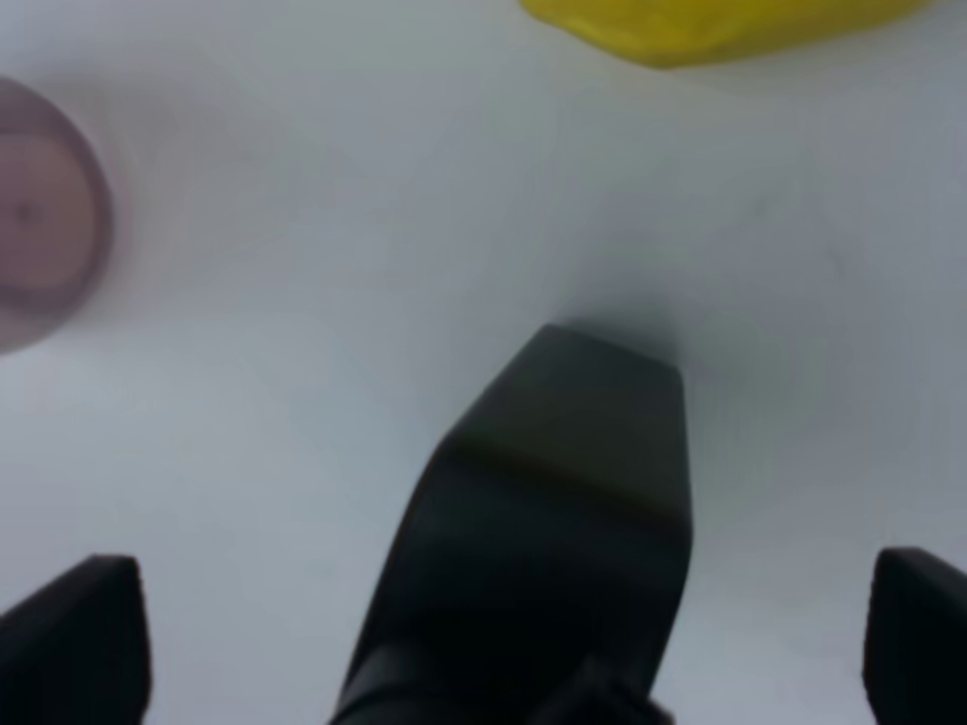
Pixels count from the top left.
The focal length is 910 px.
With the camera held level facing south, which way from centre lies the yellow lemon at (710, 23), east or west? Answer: west
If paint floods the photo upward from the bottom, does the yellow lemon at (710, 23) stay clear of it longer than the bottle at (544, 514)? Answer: yes
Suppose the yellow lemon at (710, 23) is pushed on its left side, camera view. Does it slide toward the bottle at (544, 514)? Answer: no
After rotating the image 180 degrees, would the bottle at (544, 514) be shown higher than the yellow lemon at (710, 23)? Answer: yes
